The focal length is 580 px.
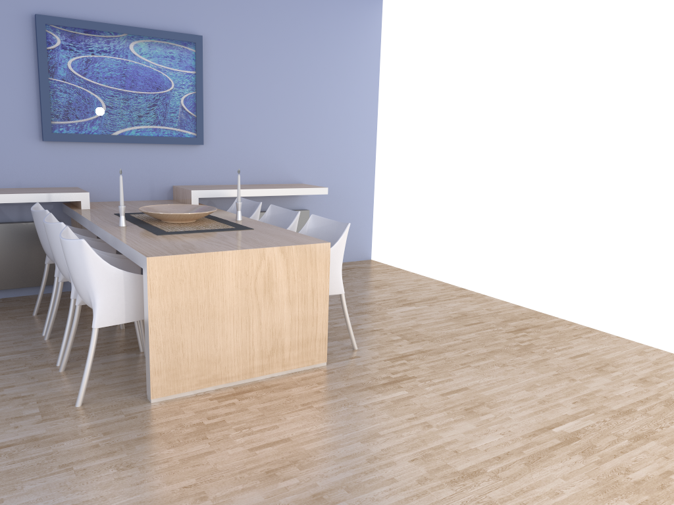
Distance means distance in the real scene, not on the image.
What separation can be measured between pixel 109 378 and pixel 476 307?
9.21 ft

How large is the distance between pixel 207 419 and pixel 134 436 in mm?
324

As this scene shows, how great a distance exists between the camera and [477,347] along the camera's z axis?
3.73 m

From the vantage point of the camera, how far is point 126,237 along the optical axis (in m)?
3.16

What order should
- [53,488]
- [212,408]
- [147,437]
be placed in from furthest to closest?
[212,408] > [147,437] > [53,488]

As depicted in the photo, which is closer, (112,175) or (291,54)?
(112,175)

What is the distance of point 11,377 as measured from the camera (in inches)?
120

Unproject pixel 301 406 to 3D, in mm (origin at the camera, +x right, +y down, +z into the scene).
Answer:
(-174, 748, 2828)

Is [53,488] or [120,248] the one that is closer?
[53,488]

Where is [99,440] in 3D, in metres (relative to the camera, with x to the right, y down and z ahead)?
(-1.00, 0.79, 2.46)

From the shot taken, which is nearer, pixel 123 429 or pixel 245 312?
pixel 123 429

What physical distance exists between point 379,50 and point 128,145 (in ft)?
8.94

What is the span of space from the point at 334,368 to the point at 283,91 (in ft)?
10.1

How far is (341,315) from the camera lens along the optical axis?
432 centimetres

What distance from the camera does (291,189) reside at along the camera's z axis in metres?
5.16

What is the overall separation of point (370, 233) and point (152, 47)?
286 cm

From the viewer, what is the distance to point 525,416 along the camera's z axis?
2803 mm

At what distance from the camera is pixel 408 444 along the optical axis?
2510mm

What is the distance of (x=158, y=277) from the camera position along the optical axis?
2.72 metres

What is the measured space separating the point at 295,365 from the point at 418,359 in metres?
0.76

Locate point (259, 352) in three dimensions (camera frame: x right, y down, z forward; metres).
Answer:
(-0.41, 0.53, 3.09)

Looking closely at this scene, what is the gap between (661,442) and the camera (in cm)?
259

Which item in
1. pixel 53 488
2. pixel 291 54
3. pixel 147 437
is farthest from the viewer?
pixel 291 54
